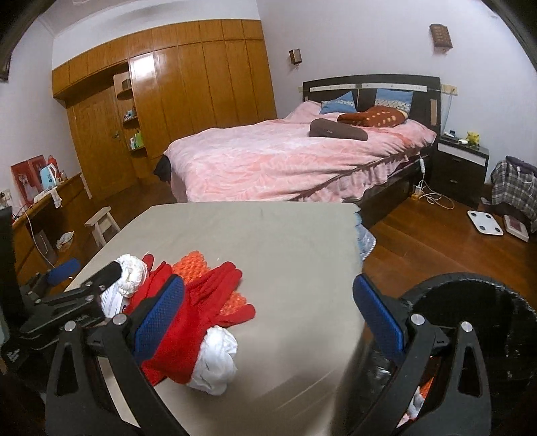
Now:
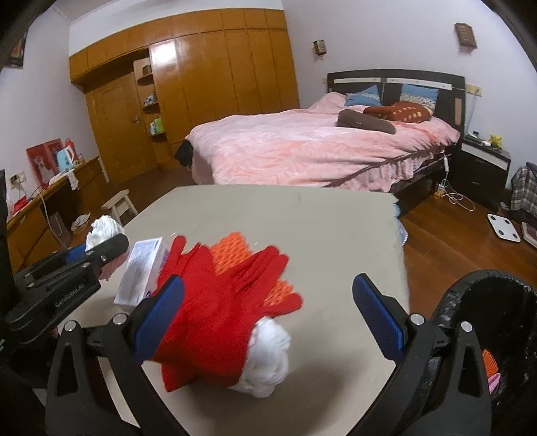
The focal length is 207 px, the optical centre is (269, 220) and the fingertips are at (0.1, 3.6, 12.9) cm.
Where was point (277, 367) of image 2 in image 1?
[225, 368]
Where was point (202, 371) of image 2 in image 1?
[165, 370]
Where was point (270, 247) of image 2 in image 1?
[226, 263]
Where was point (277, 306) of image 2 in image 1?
[231, 316]
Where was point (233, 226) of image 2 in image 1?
[196, 244]
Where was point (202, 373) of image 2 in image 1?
[166, 372]
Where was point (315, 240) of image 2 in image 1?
[272, 254]
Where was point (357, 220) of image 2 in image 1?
[315, 233]
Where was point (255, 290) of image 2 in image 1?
[211, 302]
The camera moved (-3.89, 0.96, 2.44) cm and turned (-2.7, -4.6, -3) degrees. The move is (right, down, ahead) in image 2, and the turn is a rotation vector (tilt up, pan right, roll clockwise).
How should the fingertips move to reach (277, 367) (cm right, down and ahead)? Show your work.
Same point in image 1: (225, 368)
Lens distortion: too large to triangulate
Estimated depth ~ 12.5 cm
Right of the camera ~ 0.6 cm
Down from the camera ~ 11.0 cm
From the fingertips = (right, down, depth) - fingertips = (0.6, 11.0, 12.5) - (0.1, 3.6, 12.9) = (0.5, 7.4, -0.4) cm
Between the fingers? no
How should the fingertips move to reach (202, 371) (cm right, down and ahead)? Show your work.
Same point in image 1: (165, 370)
Lens distortion: too large to triangulate
Estimated depth ~ 11.4 cm
Right of the camera ~ -4.9 cm
Down from the camera ~ 11.0 cm
From the fingertips = (right, down, depth) - fingertips = (-4.9, 11.0, 11.4) - (0.1, 3.6, 12.9) = (-5.0, 7.4, -1.5) cm
Between the fingers? no
